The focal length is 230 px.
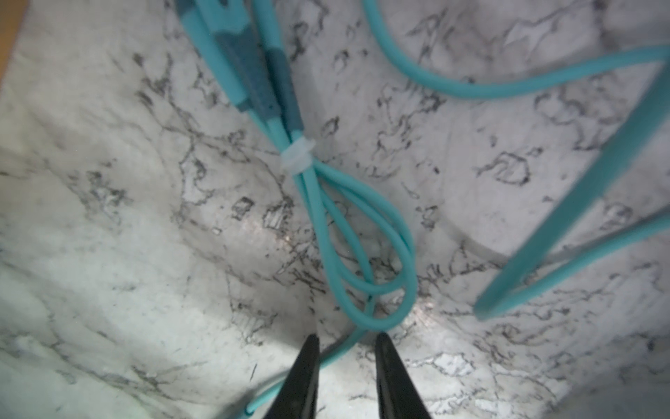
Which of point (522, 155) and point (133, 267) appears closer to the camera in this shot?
point (522, 155)

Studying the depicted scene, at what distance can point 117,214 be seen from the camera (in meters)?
0.076

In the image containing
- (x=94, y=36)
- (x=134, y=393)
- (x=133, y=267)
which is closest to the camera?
(x=94, y=36)

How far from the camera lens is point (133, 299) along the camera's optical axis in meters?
0.087

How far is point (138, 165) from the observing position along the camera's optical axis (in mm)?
71

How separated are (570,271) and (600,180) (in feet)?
0.082

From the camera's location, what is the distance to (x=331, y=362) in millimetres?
84

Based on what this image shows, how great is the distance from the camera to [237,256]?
7.8 cm

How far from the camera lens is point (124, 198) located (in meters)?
0.074

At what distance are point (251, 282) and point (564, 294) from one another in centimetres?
10.1

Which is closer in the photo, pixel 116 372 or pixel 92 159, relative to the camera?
pixel 92 159

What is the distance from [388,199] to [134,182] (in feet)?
0.256

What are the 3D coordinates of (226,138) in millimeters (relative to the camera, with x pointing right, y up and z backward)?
(-33, 20, -66)

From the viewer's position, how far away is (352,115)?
0.062 meters

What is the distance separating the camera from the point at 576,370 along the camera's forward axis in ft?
0.272

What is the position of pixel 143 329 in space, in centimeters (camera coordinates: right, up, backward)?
(-7.8, -4.2, -9.1)

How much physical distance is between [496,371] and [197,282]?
113mm

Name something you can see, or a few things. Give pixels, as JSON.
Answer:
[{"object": "bundled teal cable", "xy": [363, 254]}]
